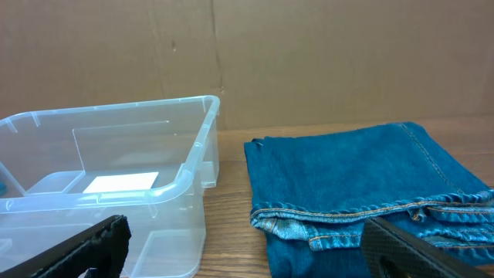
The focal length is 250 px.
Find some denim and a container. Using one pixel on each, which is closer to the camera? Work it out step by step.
Denim: at (333, 180), depth ≈ 33.6 cm
Container: at (72, 147), depth ≈ 48.8 cm
Comparison: 33.6 < 48.8
Answer: denim
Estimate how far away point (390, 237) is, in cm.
7.8
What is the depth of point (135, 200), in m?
0.204
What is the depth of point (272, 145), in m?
0.416
